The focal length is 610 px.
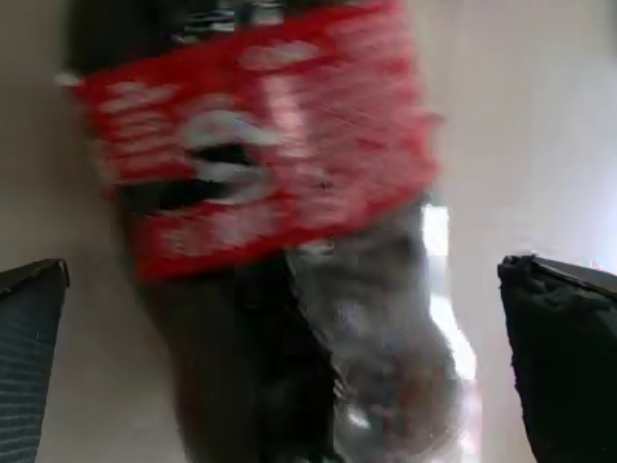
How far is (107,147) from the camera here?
0.09m

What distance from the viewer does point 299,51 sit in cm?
8.8

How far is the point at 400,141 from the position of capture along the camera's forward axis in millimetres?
98

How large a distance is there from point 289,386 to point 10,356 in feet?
0.13

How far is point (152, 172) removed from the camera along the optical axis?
0.292 ft

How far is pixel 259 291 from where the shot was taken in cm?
9.0

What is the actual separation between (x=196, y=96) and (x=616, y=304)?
6.1 centimetres

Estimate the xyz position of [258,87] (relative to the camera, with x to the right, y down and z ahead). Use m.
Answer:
(-0.007, -0.021, 0.087)

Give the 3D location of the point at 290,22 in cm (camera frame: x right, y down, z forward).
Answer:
(-0.3, -3.0, 8.7)

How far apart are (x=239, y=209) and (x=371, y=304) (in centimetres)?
2.5

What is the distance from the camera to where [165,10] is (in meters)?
0.09

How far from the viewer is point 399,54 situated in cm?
9.7

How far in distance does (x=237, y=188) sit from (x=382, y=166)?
0.075 feet

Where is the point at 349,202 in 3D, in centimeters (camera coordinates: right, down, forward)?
(0.6, -0.4, 9.3)

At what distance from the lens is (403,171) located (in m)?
0.10

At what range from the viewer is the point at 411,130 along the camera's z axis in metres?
0.10

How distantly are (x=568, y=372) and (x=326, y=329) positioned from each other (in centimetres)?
3.2
